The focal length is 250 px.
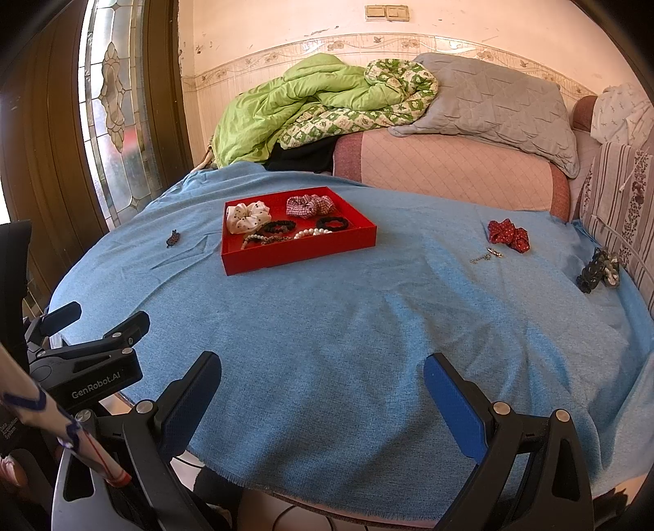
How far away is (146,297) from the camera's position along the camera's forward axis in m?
0.29

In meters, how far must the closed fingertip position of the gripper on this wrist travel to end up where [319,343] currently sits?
0.11

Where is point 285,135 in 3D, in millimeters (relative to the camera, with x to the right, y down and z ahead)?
(-127, -500, 748)

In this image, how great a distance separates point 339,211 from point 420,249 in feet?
0.64

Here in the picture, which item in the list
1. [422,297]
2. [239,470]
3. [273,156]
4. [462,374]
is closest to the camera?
[239,470]

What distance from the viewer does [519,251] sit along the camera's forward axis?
1.177 ft

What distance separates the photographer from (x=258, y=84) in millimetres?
857

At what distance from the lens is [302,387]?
19.9 cm

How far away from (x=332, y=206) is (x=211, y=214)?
280mm

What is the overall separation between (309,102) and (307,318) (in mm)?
804

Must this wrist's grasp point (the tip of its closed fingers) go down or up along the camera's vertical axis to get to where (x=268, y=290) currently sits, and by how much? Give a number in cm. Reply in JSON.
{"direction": "up", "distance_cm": 2.5}

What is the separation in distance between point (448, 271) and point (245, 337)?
0.28 meters

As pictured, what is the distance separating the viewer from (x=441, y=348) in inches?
8.62

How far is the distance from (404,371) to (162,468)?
0.663ft

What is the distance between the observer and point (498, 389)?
173 millimetres

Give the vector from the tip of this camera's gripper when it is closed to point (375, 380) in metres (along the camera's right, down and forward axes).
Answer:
(0.044, 0.048, 0.071)

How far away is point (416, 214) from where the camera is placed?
0.49 m

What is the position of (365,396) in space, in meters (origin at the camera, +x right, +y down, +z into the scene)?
(0.035, 0.094, 0.188)

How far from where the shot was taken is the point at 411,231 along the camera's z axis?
0.43 m

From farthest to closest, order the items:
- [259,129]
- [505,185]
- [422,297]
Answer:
[259,129], [505,185], [422,297]

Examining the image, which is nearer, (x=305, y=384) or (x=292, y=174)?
(x=305, y=384)

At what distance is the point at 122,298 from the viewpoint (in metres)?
0.30

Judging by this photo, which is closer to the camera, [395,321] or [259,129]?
[395,321]

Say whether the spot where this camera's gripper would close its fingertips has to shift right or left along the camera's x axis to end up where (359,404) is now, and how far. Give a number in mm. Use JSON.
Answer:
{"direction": "right", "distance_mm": 28}

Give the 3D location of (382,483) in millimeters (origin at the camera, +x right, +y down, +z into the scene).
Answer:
(43, 143, 132)

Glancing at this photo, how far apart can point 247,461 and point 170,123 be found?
54.84 inches

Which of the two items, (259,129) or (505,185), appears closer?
(505,185)
